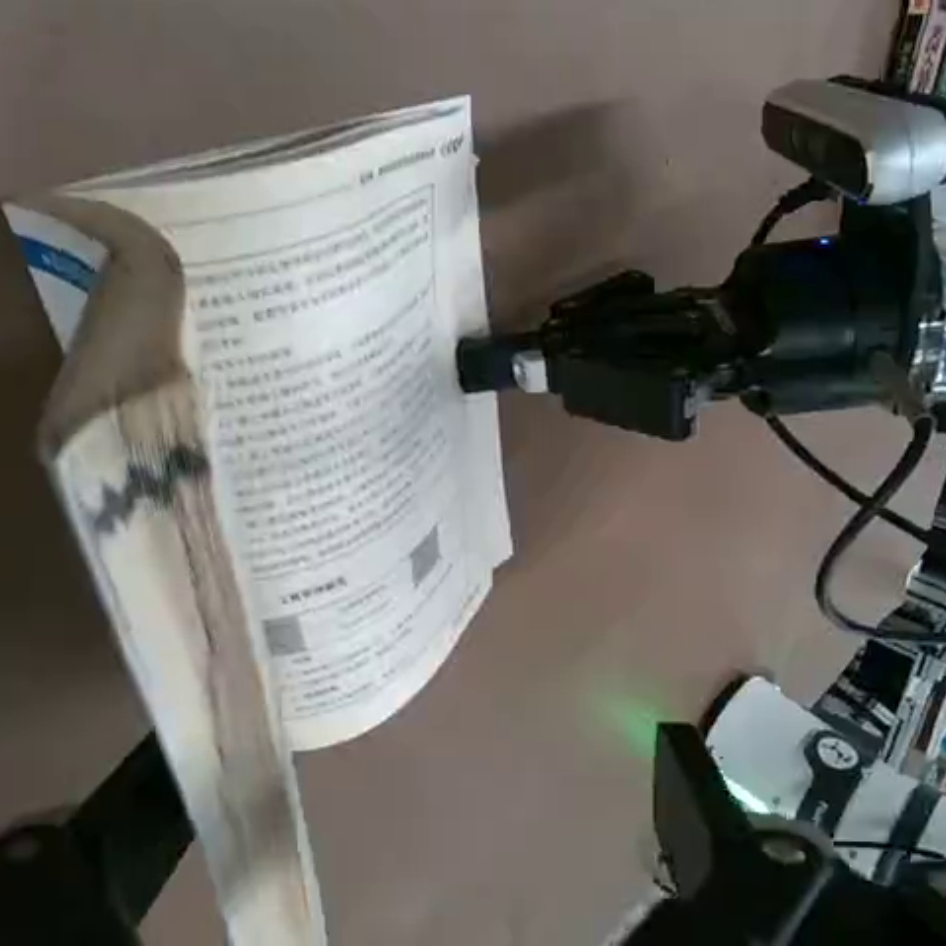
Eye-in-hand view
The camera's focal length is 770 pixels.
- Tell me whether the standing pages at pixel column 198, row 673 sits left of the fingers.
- Yes
